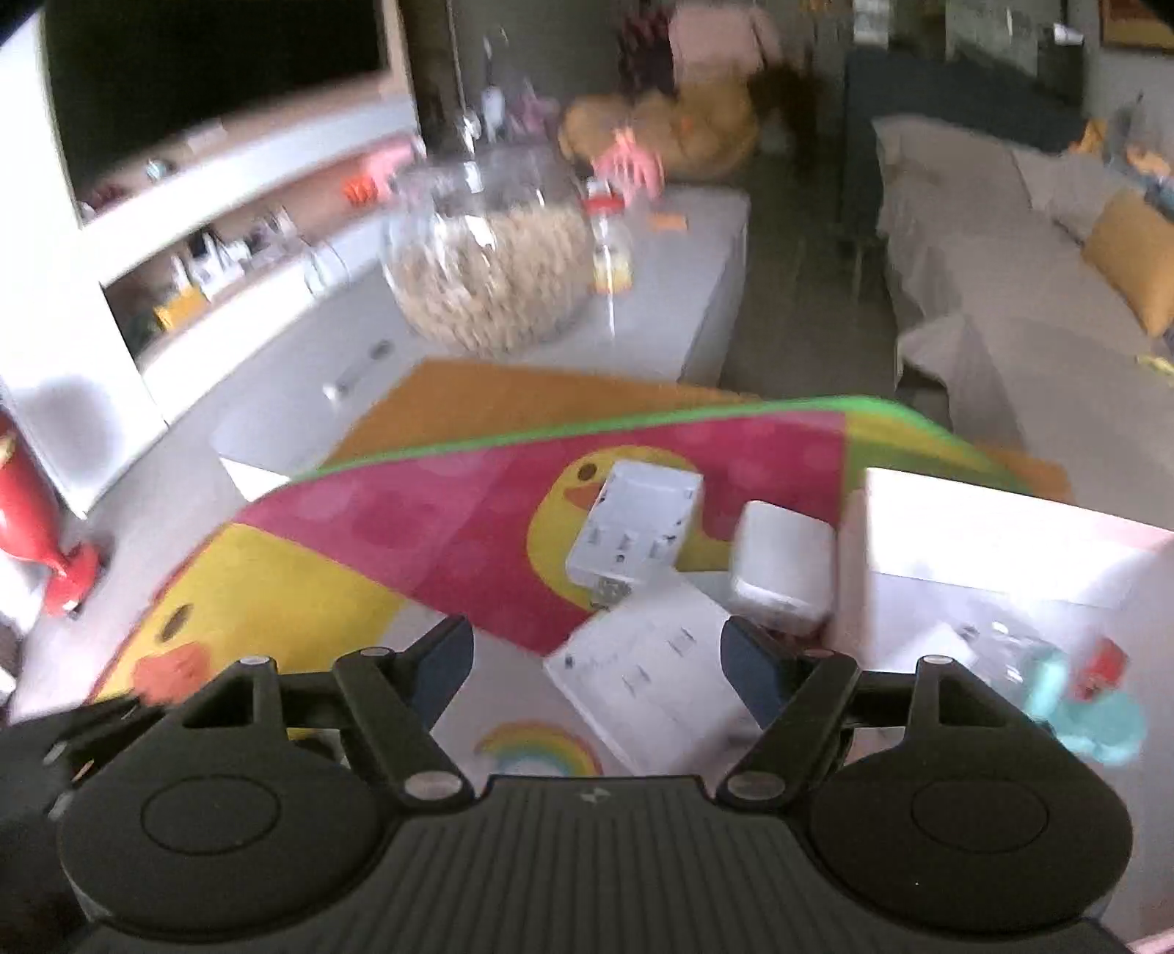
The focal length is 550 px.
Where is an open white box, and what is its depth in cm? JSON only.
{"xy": [1013, 558], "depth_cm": 19.9}
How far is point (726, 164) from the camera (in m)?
1.606
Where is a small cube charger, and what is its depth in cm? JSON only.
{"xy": [781, 575], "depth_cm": 22.0}
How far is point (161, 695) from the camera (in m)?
0.212
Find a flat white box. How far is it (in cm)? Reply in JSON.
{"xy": [653, 683], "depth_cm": 19.0}
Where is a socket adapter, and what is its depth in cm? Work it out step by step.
Pixel: (635, 531)
Opposite edges: (589, 512), (677, 553)
Apparent span = sqrt((677 - 589)**2 + (553 - 512)**2) = 97 px
True span ~ 4.8 cm
Distance = focal length * true span / apparent span = 550 * 4.8 / 97 = 27.2 cm
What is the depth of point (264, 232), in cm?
182.4
